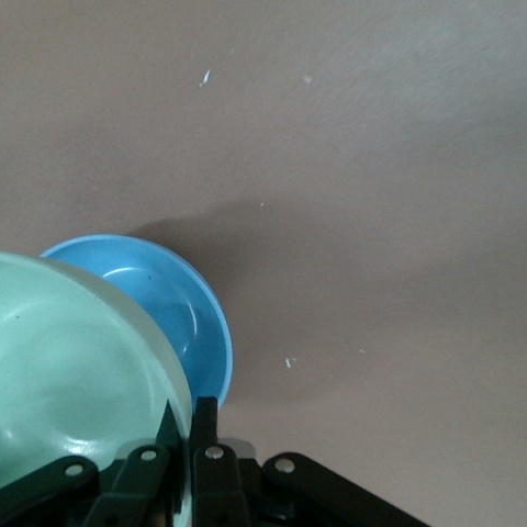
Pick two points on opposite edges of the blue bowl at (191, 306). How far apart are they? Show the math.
Actual span: about 10.5 cm
Edges: (91, 235), (232, 376)
Span in the image = sqrt((232 - 91)^2 + (376 - 235)^2) = 199 px
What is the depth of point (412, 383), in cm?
26.6
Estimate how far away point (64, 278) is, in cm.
13.9
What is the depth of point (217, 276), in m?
0.268
